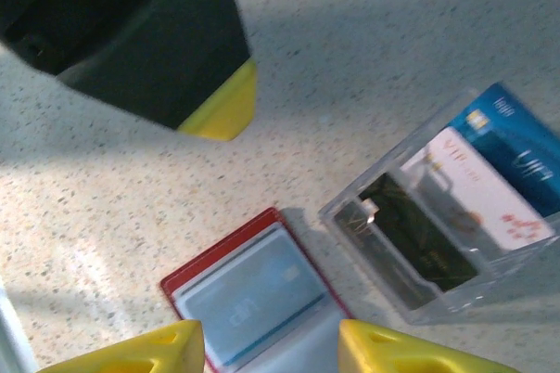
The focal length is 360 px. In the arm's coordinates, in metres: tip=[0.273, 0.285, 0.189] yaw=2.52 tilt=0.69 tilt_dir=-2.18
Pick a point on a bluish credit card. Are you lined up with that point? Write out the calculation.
Bluish credit card: at (249, 304)
Going straight down, the gripper lands at: (272, 308)
Gap right in the picture ≈ -0.016 m
Gap up in the picture ≈ 0.003 m
Picture right, in the arm's axes = (cos(yaw), sin(yaw)) = (cos(2.52), sin(2.52)) = (-0.813, 0.582)
Picture up, in the arm's axes = (-sin(yaw), cos(yaw)) = (-0.582, -0.813)
Move = gap right · picture right + gap up · picture up = -0.016 · (-0.813, 0.582) + 0.003 · (-0.582, -0.813) = (0.011, -0.012) m
Target = tip + move = (0.273, 0.285) + (0.011, -0.012) = (0.284, 0.273) m
Length of the move = √(0.011² + (-0.012)²) = 0.016 m
Lined up (within 0.02 m)? 0.016 < 0.02, so yes
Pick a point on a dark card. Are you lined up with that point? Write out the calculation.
Dark card: at (412, 237)
Going straight down, the gripper lands at: (272, 308)
Gap right in the picture ≈ 0.093 m
Gap up in the picture ≈ 0.046 m
Picture right, in the arm's axes = (cos(yaw), sin(yaw)) = (cos(2.52), sin(2.52)) = (-0.813, 0.582)
Picture up, in the arm's axes = (-sin(yaw), cos(yaw)) = (-0.582, -0.813)
Move = gap right · picture right + gap up · picture up = 0.093 · (-0.813, 0.582) + 0.046 · (-0.582, -0.813) = (-0.102, 0.017) m
Target = tip + move = (0.273, 0.285) + (-0.102, 0.017) = (0.171, 0.302) m
Length of the move = √((-0.102)² + 0.017²) = 0.103 m
Lined up (within 0.02 m)? 0.103 ≥ 0.02, so no
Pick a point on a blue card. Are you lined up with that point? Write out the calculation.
Blue card: at (515, 153)
Going straight down, the gripper lands at: (272, 308)
Gap right in the picture ≈ 0.152 m
Gap up in the picture ≈ 0.093 m
Picture right, in the arm's axes = (cos(yaw), sin(yaw)) = (cos(2.52), sin(2.52)) = (-0.813, 0.582)
Picture up, in the arm's axes = (-sin(yaw), cos(yaw)) = (-0.582, -0.813)
Move = gap right · picture right + gap up · picture up = 0.152 · (-0.813, 0.582) + 0.093 · (-0.582, -0.813) = (-0.178, 0.013) m
Target = tip + move = (0.273, 0.285) + (-0.178, 0.013) = (0.095, 0.298) m
Length of the move = √((-0.178)² + 0.013²) = 0.178 m
Lined up (within 0.02 m)? 0.178 ≥ 0.02, so no
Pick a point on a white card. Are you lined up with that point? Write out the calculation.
White card: at (472, 196)
Going straight down, the gripper lands at: (272, 308)
Gap right in the picture ≈ 0.129 m
Gap up in the picture ≈ 0.069 m
Picture right, in the arm's axes = (cos(yaw), sin(yaw)) = (cos(2.52), sin(2.52)) = (-0.813, 0.582)
Picture up, in the arm's axes = (-sin(yaw), cos(yaw)) = (-0.582, -0.813)
Move = gap right · picture right + gap up · picture up = 0.129 · (-0.813, 0.582) + 0.069 · (-0.582, -0.813) = (-0.145, 0.019) m
Target = tip + move = (0.273, 0.285) + (-0.145, 0.019) = (0.128, 0.304) m
Length of the move = √((-0.145)² + 0.019²) = 0.146 m
Lined up (within 0.02 m)? 0.146 ≥ 0.02, so no
